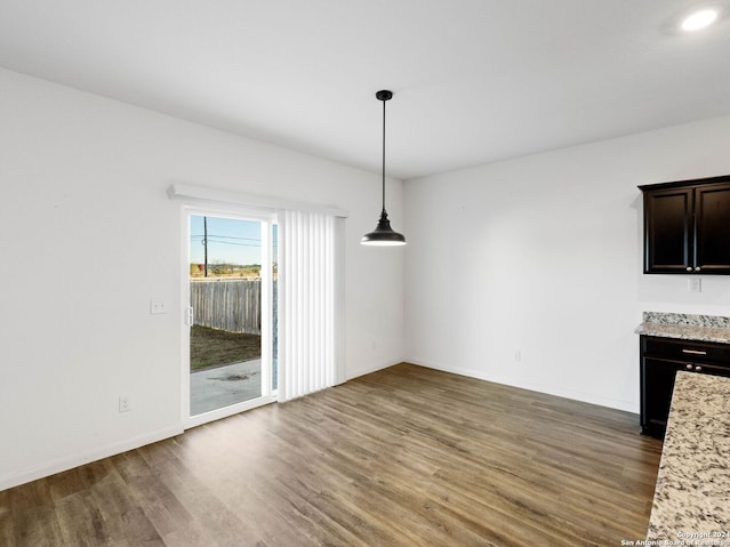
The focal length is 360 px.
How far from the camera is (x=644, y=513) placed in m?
2.22

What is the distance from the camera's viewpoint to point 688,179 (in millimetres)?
3448

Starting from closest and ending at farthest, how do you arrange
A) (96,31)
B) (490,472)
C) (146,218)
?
1. (96,31)
2. (490,472)
3. (146,218)

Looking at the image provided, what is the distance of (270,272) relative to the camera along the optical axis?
4162 millimetres

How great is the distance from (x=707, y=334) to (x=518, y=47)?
289 cm

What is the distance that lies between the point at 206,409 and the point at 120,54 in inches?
123

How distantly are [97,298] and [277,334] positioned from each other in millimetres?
1773

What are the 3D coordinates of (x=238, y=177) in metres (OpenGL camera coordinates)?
(-1.33, 1.01, -3.82)

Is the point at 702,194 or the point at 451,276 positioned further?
the point at 451,276

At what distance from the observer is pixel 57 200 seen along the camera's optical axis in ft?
9.07

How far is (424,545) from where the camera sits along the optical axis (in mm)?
2011

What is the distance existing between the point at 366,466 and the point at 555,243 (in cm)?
332

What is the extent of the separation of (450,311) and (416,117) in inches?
115

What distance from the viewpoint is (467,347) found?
5154mm

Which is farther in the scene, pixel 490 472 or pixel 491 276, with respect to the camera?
pixel 491 276

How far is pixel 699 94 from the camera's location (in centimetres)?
294

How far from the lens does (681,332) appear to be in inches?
125

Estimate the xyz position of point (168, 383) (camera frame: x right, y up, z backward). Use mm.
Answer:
(-1802, -1006, -3341)

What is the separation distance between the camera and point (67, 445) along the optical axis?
2.79 metres

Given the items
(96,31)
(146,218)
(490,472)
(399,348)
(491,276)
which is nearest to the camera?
(96,31)

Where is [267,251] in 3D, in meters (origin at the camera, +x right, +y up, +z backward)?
(-1.11, 0.25, -4.15)

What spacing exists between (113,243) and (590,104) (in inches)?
166

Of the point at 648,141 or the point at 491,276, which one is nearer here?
the point at 648,141
